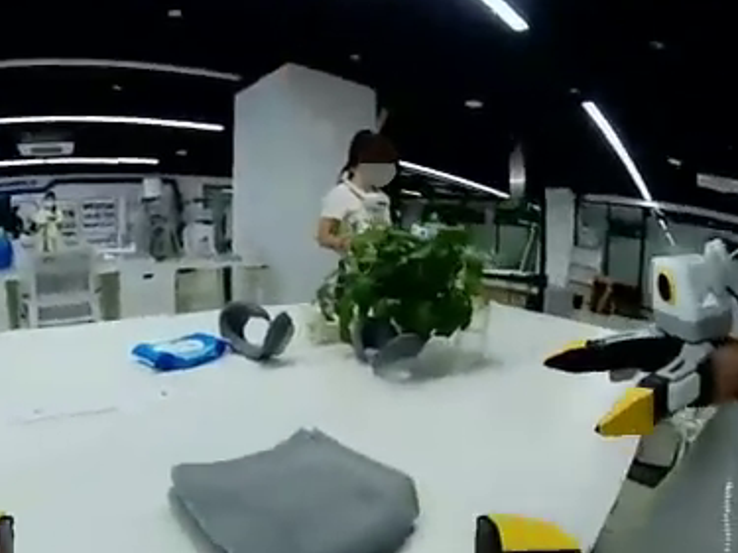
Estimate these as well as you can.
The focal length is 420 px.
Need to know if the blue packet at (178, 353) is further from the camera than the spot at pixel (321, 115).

No.

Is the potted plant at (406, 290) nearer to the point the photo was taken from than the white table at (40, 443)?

No.

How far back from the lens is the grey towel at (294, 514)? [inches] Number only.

11.4

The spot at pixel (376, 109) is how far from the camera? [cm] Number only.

420.4

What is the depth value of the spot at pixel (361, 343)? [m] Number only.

0.866

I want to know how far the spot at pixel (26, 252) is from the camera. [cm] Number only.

222.7

